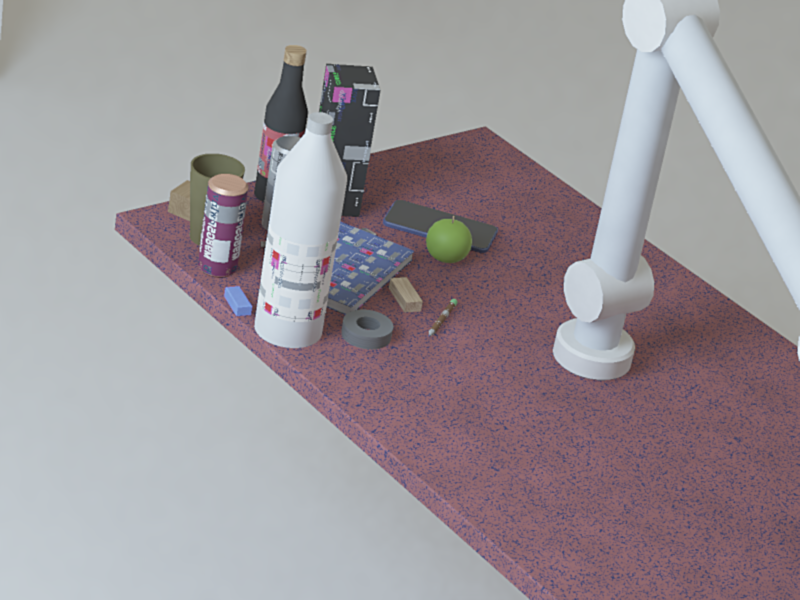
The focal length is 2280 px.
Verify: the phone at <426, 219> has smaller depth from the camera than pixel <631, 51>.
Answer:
yes
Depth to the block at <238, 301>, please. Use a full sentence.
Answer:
From where the picture was taken, the block at <238, 301> is about 2.97 m away.
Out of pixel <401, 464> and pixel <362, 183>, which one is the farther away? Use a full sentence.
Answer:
Of the two, pixel <401, 464> and pixel <362, 183>, the farther is pixel <362, 183>.
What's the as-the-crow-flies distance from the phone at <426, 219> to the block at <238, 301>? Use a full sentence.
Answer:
distance from the phone at <426, 219> to the block at <238, 301> is roughly 0.39 m
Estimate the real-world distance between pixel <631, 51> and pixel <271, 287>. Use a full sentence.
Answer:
Going straight from pixel <631, 51> to pixel <271, 287> covers 2.74 m.
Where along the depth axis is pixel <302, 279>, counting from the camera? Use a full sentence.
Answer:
The distance between the lens and pixel <302, 279> is 2.87 m.
